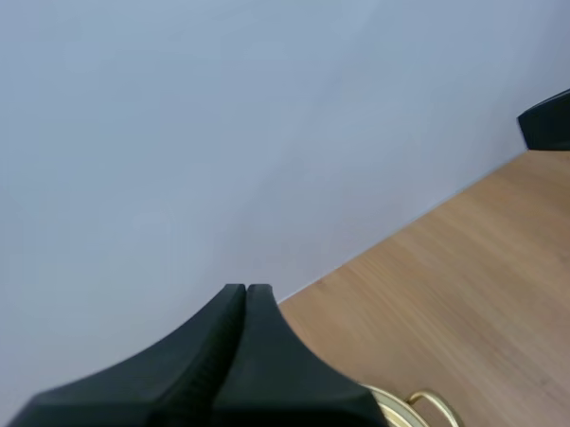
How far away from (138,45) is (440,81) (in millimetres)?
332

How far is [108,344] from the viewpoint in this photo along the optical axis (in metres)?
0.397

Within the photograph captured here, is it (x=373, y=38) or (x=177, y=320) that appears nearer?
(x=373, y=38)

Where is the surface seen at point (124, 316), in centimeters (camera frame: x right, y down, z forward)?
(-16.8, 10.8, 38.6)

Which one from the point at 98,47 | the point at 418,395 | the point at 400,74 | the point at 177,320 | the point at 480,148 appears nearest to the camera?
the point at 98,47

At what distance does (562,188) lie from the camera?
0.548m

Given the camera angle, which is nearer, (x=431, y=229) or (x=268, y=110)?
(x=268, y=110)

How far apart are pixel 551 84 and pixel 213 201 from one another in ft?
1.773

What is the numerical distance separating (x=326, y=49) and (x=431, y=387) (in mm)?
365

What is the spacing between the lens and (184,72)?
0.897 ft

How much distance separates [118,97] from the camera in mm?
261

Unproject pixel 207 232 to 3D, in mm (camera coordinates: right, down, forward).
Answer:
(-79, 19, 377)

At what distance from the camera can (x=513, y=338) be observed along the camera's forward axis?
417 millimetres

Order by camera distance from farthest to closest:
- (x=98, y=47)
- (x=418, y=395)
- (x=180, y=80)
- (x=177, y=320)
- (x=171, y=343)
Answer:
1. (x=177, y=320)
2. (x=418, y=395)
3. (x=180, y=80)
4. (x=98, y=47)
5. (x=171, y=343)

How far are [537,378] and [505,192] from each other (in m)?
0.285

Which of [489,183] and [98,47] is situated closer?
[98,47]

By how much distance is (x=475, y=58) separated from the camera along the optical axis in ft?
1.403

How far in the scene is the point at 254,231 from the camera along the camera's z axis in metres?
0.409

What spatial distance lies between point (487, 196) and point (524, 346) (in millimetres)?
242

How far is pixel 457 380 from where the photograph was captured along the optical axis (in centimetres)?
39.9

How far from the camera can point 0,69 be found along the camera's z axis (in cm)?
21.8

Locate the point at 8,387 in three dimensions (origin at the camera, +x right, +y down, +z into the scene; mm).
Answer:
(-272, 172, 364)

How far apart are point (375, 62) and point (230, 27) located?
0.514ft
